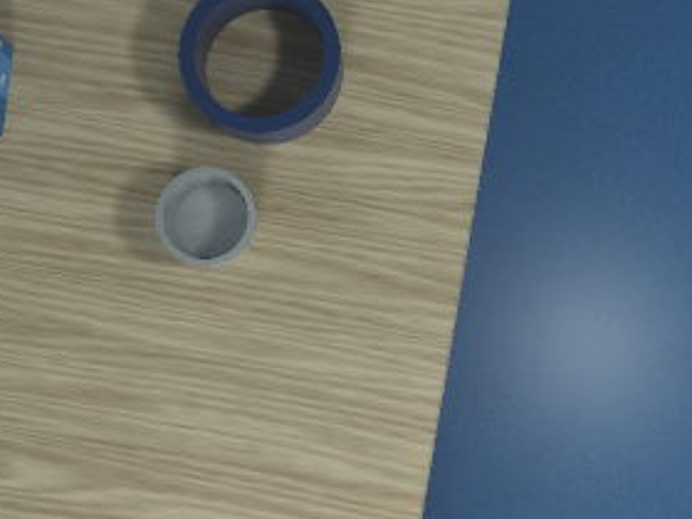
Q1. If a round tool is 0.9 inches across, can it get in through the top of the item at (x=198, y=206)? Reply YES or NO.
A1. YES

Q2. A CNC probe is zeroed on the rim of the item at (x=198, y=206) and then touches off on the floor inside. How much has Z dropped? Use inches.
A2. 1.3 inches

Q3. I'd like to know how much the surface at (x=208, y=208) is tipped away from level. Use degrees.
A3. 0 deg

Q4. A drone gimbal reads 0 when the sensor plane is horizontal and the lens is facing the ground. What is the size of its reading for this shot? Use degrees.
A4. 4 deg

